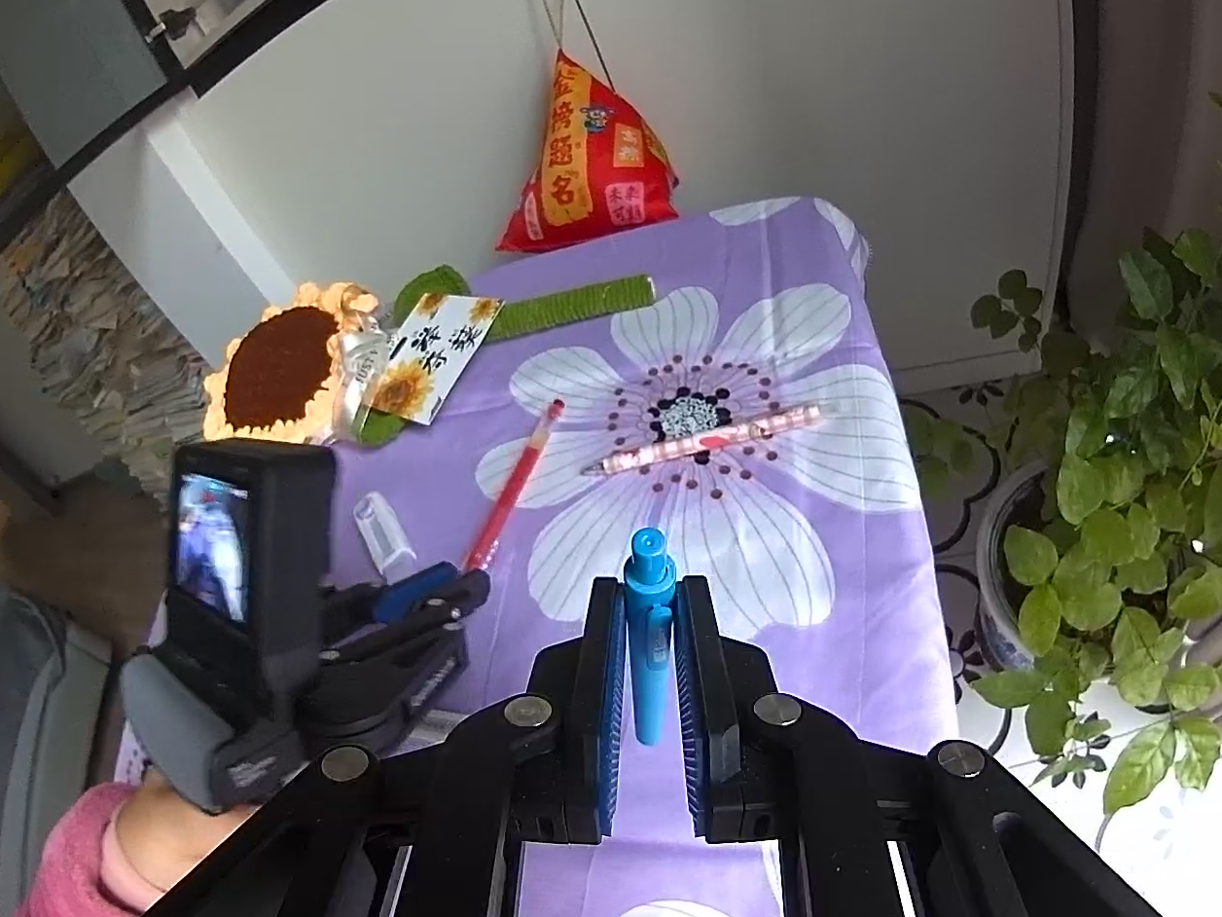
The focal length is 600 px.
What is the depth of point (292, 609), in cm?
15.2
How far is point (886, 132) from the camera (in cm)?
57.8
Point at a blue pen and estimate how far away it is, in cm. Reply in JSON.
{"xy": [649, 571], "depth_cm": 10.9}
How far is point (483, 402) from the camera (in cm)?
40.2
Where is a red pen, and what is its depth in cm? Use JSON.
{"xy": [482, 554], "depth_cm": 31.8}
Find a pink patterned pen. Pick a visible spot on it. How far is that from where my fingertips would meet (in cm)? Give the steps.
Where the fingertips would meet: at (651, 604), depth ≈ 12.9 cm
Pink patterned pen: at (795, 418), depth ≈ 30.8 cm
Ahead = object depth - fingertip depth = 30.8 - 12.9 = 17.9 cm
Right of the fingertips ≈ 7.7 cm
Down from the fingertips ≈ -4.8 cm
Straight-line distance = √(ahead² + right² + down²) = √(17.9² + 7.7² + (-4.8)²) = 20.1 cm
